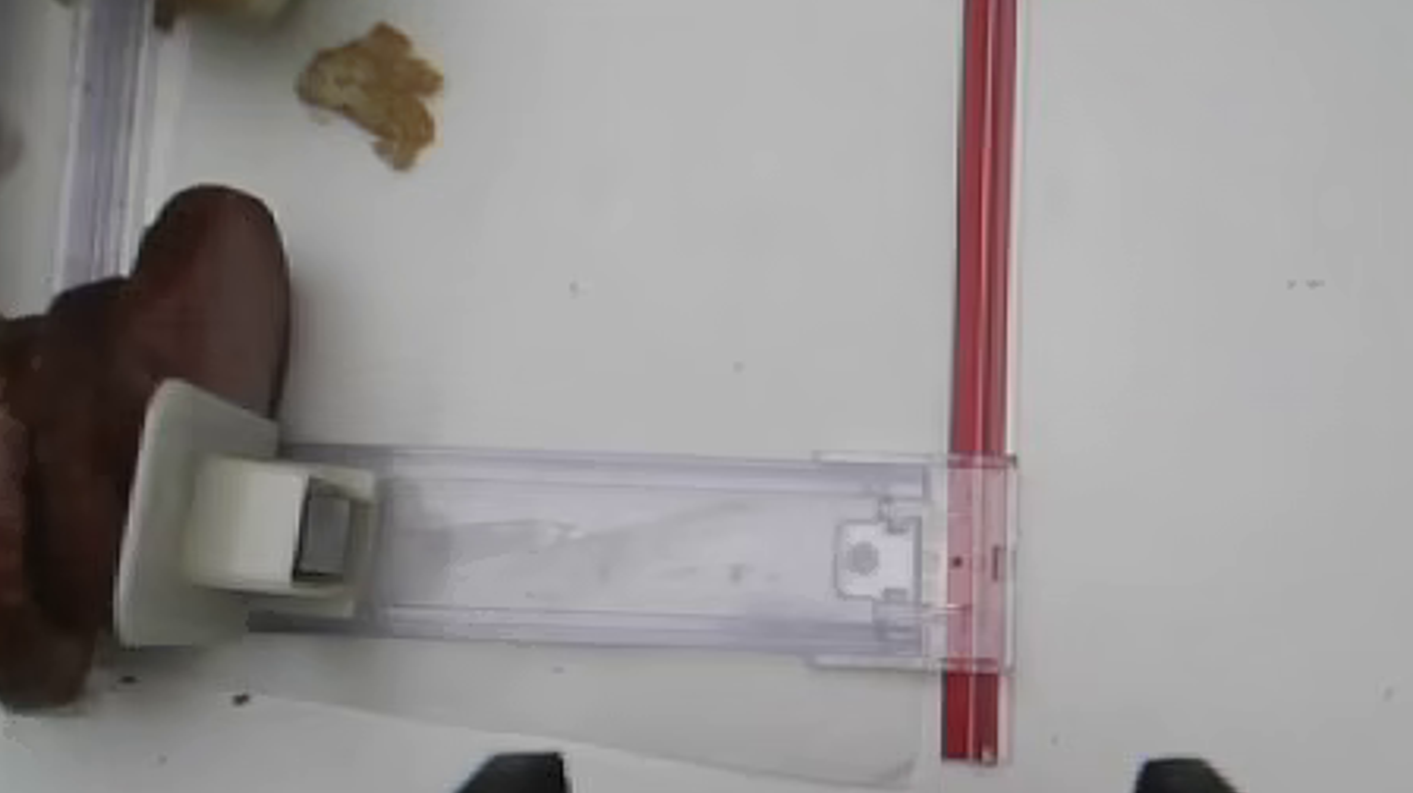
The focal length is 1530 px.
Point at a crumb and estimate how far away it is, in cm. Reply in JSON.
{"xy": [366, 77], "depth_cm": 28.7}
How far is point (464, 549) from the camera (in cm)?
27.7
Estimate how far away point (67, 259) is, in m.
0.284
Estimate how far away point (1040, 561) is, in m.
0.275
